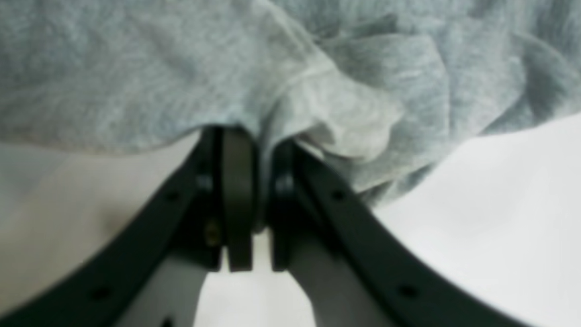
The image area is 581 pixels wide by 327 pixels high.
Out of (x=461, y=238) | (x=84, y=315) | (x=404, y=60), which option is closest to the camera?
(x=84, y=315)

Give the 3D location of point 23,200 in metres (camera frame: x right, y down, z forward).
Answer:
(-0.114, 0.016, 0.147)

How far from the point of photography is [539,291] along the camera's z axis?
206 millimetres

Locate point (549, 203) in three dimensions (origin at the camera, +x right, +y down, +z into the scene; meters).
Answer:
(0.135, 0.021, 0.207)

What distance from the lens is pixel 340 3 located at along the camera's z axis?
14.2 cm

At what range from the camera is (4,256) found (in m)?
0.145

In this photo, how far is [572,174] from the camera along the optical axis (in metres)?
0.210

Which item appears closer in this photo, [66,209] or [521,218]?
[66,209]

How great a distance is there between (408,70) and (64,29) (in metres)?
0.121

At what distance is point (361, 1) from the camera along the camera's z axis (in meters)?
0.143

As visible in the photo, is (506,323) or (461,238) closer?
(506,323)

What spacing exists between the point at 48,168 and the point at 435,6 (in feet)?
0.564

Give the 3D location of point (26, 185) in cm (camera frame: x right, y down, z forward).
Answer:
(-11.3, 0.9, 14.7)

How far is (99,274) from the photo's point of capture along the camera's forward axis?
58 millimetres

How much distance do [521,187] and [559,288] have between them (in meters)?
0.057

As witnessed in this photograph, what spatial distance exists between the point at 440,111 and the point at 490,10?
0.050m

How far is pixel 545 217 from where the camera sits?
8.15 inches

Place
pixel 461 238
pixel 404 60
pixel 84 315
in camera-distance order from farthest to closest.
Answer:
pixel 461 238
pixel 404 60
pixel 84 315

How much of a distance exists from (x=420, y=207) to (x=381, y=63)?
9.5 centimetres

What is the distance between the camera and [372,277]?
63 mm

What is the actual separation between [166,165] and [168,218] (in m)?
0.090

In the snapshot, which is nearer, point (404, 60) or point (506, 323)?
point (506, 323)

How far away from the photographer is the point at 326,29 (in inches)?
5.61
